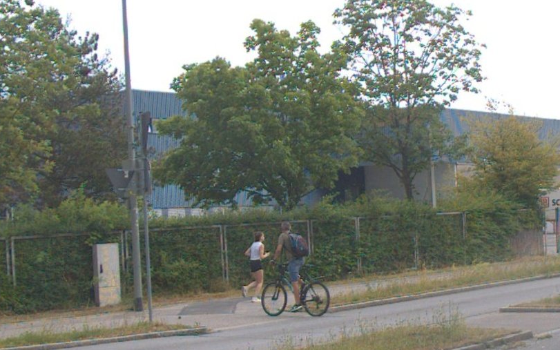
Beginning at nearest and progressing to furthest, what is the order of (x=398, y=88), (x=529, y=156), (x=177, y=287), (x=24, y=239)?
(x=24, y=239)
(x=177, y=287)
(x=398, y=88)
(x=529, y=156)

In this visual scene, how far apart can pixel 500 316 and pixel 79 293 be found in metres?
12.4

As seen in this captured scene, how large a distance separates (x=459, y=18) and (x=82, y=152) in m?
19.1

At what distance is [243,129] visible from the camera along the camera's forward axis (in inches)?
1228

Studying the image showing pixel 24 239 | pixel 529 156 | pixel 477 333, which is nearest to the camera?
pixel 477 333

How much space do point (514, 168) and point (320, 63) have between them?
34.4 feet

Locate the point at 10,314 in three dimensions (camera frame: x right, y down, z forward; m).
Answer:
(-6.27, 3.11, 26.67)

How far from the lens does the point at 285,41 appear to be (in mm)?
33049

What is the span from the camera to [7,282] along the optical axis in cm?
2667

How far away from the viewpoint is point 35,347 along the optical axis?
729 inches

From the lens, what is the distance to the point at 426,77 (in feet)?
116

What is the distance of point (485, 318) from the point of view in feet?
60.9

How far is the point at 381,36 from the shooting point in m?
37.8

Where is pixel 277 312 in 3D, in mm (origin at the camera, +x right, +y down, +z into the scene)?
(-37, 2655, 22598)

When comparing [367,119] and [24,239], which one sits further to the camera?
[367,119]

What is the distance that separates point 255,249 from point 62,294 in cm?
523

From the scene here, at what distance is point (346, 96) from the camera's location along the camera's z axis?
33.3 m

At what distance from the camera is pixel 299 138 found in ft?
108

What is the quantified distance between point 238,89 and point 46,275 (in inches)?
312

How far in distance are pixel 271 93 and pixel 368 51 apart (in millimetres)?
5717

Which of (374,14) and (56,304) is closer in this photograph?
(56,304)

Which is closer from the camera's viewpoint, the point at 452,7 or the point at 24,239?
the point at 24,239

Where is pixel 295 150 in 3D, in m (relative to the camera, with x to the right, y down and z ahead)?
(0.46, -0.67, 32.72)
